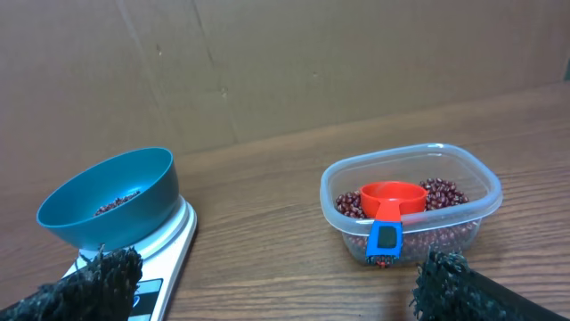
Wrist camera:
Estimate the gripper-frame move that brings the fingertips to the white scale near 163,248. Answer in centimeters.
14.7 centimeters to the left / 17.3 centimeters down / 20.1 centimeters forward
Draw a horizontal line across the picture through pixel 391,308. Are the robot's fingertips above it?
yes
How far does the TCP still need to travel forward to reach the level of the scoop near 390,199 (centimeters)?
17.1 centimeters
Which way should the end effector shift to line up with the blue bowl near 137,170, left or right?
left
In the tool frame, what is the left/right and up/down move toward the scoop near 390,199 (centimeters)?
10.5 centimeters to the right / 8.2 centimeters down
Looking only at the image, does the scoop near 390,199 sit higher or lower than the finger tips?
higher
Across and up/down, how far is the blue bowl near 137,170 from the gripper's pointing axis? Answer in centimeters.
22.7 centimeters to the left / 13.1 centimeters down
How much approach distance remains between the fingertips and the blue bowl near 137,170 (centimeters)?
32.5 centimeters
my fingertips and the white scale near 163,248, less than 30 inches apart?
yes
